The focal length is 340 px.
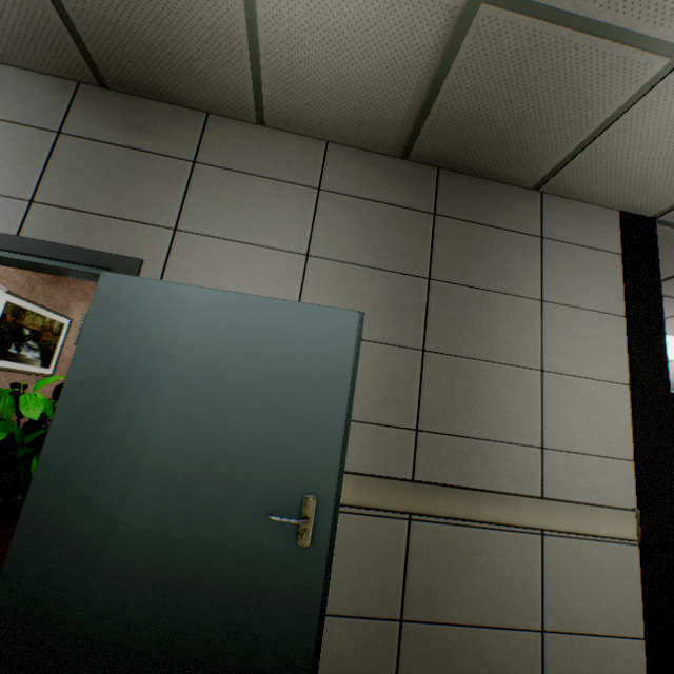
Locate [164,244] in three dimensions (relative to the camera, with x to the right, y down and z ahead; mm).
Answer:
(-1036, -554, 2027)

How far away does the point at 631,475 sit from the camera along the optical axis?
84.1 inches

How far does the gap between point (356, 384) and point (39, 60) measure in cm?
275

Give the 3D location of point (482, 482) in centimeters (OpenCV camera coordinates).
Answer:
(86, 86, 199)

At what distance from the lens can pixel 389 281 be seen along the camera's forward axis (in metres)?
2.19

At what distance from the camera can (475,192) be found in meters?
2.44

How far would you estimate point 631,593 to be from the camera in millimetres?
1979

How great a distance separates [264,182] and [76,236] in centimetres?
116

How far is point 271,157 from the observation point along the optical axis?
226 cm

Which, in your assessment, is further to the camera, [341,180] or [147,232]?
[341,180]

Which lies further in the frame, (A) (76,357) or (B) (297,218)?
(B) (297,218)

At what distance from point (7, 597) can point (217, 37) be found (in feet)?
9.36

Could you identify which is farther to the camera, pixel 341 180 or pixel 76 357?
pixel 341 180

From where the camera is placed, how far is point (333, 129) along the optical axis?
222 centimetres

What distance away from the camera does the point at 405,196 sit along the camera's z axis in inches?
92.3

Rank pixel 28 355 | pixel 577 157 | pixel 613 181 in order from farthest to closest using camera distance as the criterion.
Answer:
pixel 28 355 → pixel 613 181 → pixel 577 157

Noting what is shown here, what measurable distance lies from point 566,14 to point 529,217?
1189 mm

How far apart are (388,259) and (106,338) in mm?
1688

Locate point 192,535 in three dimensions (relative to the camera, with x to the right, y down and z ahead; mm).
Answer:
(-679, 930, 1579)

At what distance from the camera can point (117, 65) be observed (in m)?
2.00

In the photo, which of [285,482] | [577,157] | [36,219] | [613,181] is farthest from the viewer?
[613,181]

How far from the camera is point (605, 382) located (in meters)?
2.25

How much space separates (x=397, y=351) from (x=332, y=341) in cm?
48
